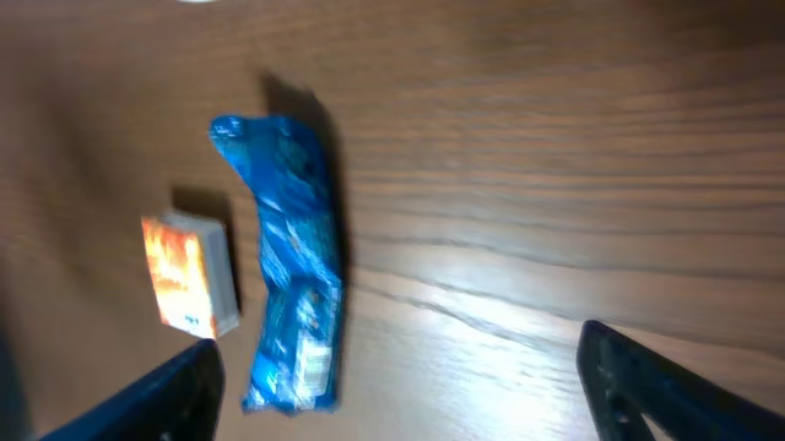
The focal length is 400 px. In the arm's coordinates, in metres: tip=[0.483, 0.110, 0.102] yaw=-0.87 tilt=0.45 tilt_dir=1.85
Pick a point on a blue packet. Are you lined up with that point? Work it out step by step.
Blue packet: at (268, 146)
Going straight down, the gripper lands at: (481, 239)
Offset right in the image ≈ -0.099 m
Offset up in the image ≈ 0.043 m
Image right, in the arm's axes = (cos(yaw), sin(yaw)) = (cos(-0.87), sin(-0.87)) = (0.645, -0.764)
Image up, in the arm's axes = (-sin(yaw), cos(yaw)) = (0.764, 0.645)
Move = offset right × image right + offset up × image up = -0.099 × (0.645, -0.764) + 0.043 × (0.764, 0.645) = (-0.031, 0.103) m
Target = tip + move = (0.483, 0.110) + (-0.031, 0.103) = (0.452, 0.213) m
Length of the move = √((-0.031)² + 0.103²) = 0.108 m
Lined up (within 0.02 m)? 0.108 ≥ 0.02, so no
